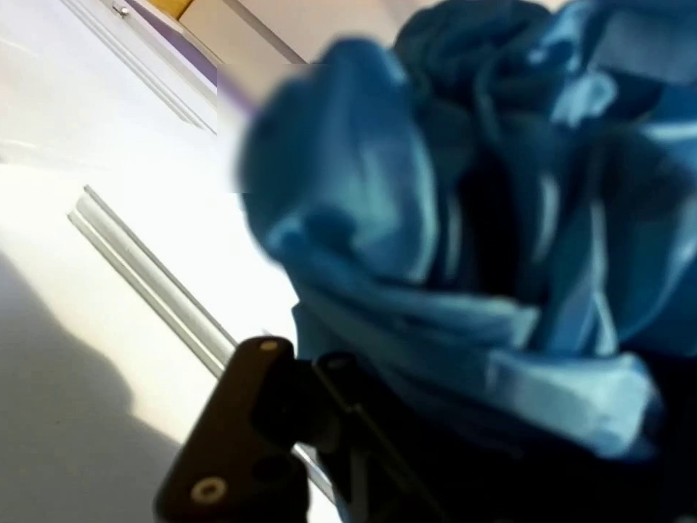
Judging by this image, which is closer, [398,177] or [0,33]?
[398,177]

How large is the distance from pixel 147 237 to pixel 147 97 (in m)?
0.385

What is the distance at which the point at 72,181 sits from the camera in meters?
0.321

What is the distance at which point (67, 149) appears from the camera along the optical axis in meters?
0.349

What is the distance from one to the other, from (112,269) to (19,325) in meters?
0.084

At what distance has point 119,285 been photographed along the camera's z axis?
28.7cm

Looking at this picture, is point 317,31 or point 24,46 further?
point 317,31

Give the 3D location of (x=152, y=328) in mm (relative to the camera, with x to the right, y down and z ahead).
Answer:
(-100, 34, 277)

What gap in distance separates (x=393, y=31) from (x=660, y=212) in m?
1.319

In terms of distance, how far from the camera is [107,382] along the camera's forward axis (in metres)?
0.224

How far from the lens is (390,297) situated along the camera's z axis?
10.4 centimetres

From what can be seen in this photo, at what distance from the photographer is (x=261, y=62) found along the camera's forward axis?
1406 mm

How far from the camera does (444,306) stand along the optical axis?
0.100m

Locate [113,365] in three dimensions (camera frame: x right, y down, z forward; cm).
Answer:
(-10.1, 4.5, 23.5)

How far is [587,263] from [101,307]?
9.15 inches

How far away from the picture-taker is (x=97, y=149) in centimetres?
38.6

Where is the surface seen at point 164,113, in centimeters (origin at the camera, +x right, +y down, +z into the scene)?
(-21.2, -17.1, 62.7)

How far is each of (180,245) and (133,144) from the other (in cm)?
15.1

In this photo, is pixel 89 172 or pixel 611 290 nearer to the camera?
pixel 611 290

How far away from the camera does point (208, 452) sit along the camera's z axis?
0.311ft

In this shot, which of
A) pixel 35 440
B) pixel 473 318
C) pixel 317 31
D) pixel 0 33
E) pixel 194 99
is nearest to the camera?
pixel 473 318

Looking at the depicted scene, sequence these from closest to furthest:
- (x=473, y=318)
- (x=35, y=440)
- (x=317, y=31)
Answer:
(x=473, y=318) < (x=35, y=440) < (x=317, y=31)

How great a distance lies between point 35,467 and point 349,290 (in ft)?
0.429
